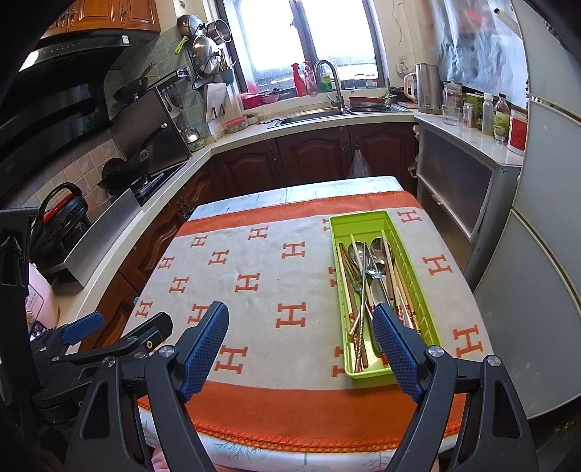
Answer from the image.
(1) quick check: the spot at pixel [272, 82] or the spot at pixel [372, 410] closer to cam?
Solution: spot at pixel [372, 410]
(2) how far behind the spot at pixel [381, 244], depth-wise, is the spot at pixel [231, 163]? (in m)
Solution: 0.73
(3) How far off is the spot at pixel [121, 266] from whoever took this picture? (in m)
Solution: 0.47
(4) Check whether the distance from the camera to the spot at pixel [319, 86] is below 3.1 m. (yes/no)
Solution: yes
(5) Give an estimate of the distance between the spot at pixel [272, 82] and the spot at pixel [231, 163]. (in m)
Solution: 0.84
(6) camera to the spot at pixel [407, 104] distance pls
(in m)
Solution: 1.03
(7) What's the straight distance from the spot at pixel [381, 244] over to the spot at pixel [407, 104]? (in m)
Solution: 1.21
